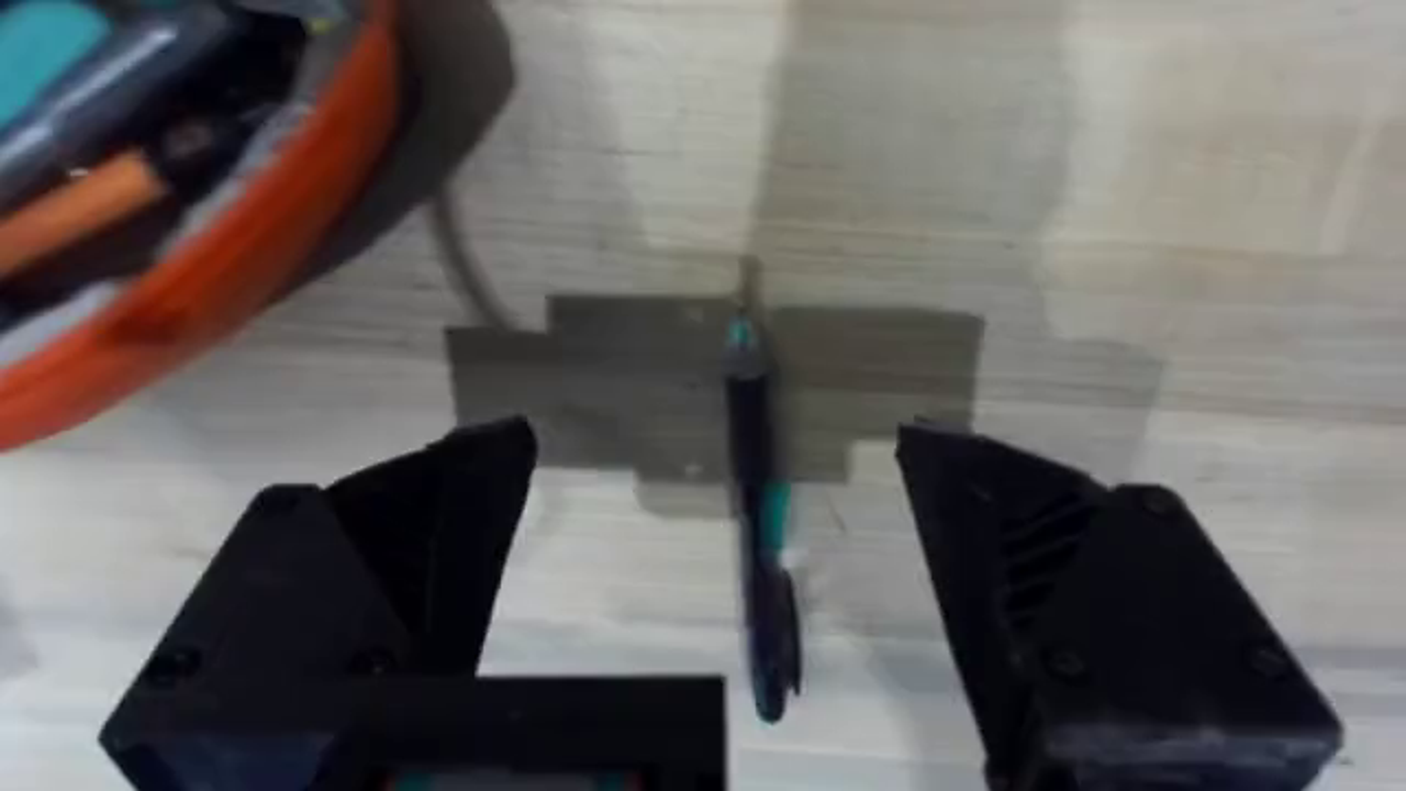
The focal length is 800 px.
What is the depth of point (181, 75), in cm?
15.7
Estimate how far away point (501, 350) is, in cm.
21.8
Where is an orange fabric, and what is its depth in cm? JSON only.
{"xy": [192, 299], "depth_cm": 12.6}
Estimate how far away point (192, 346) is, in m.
0.138
